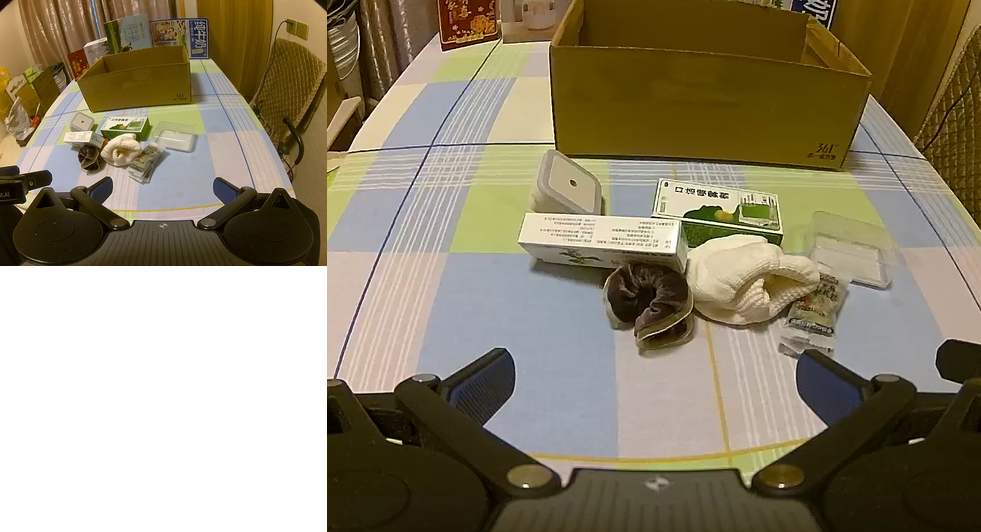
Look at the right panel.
Prompt: From the camera, how far is the open cardboard box at [701, 111]?
Response: Around 0.415 m.

Prompt: Estimate the camera's range to the dark scrunchie at [651, 299].
Response: Around 0.313 m.

Prompt: how far the white cloth at [748, 277] from the green box at [719, 210]
Response: Around 0.093 m.

Prompt: Which is closest to the camera between point [663, 403] and point [676, 72]?
Response: Point [663, 403].

Prompt: The dark scrunchie at [651, 299] to the grey square container at [567, 185], how far?
Response: Around 0.125 m.

Prompt: How far from the camera would you say the grey square container at [567, 185] is?
Response: Around 0.357 m.

